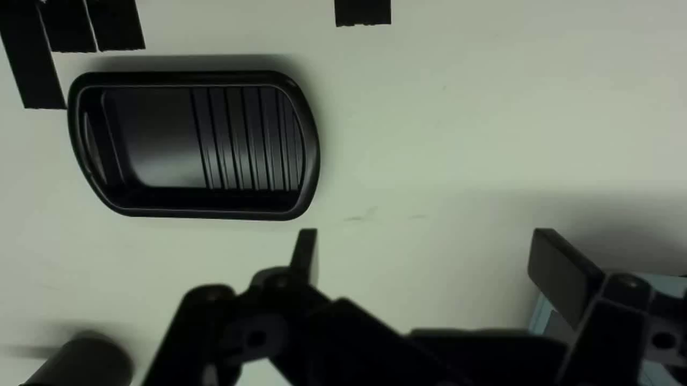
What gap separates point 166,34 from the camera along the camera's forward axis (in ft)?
1.230

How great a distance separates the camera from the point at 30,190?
1.535 ft

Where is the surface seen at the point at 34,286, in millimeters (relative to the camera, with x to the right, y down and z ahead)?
(-417, 124, 531)

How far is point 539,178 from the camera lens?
15.63 inches

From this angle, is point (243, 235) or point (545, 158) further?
point (243, 235)

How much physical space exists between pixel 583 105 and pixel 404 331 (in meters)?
0.323

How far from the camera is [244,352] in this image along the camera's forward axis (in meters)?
0.114

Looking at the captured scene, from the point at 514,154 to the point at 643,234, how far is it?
0.546 feet

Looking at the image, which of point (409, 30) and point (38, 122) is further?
point (38, 122)

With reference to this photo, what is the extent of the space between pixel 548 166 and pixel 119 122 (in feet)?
1.459

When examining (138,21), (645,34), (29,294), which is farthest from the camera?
(29,294)

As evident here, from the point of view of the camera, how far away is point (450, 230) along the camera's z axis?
0.432m

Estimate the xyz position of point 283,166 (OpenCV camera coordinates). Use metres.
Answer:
(-0.065, -0.030, 0.419)

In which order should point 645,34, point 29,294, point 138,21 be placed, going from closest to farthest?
point 645,34 → point 138,21 → point 29,294

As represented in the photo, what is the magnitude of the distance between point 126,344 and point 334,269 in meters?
0.335

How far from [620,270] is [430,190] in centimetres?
23.0

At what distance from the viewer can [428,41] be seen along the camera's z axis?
0.353 m

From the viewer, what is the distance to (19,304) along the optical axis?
0.548m

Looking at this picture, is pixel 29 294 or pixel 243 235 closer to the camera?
pixel 243 235

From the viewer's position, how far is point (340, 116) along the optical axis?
0.391m

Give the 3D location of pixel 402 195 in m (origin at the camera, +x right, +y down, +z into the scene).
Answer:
(0.062, 0.001, 0.420)

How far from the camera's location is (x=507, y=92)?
0.365m

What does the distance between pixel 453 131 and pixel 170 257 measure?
0.365 m
